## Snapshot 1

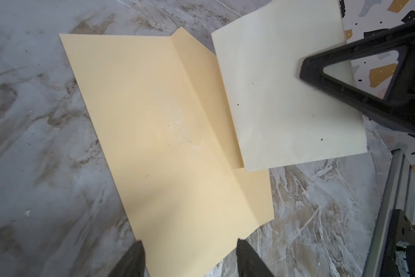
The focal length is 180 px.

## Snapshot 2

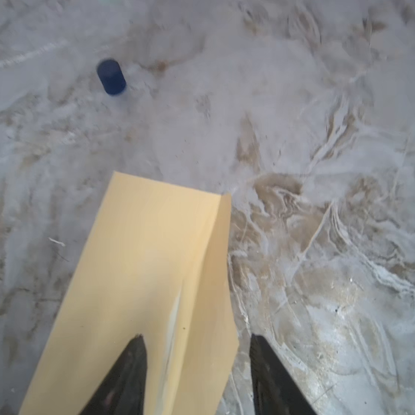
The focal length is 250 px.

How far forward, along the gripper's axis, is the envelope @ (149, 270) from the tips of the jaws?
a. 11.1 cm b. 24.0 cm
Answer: a. 11.1 cm
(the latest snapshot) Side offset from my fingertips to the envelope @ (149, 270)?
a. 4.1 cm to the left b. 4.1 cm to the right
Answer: a. 4.1 cm to the left
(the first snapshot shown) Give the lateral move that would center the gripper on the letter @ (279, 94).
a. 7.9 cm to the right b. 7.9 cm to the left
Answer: a. 7.9 cm to the right
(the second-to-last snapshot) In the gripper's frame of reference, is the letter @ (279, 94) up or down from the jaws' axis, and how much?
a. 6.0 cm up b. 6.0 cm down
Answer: a. 6.0 cm up
